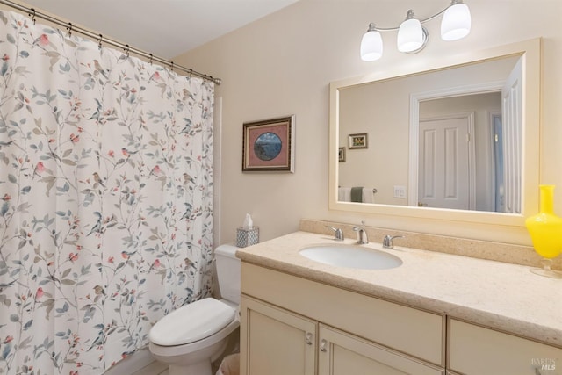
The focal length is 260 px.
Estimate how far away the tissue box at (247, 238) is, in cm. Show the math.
Opposite edges: (236, 237), (259, 237)
Actual size: about 16.1 cm
Size in the image = 259 - 236 = 23 px
Distance = focal length * actual size / size in the image = 260 * 16.1 / 23 = 182.0 cm
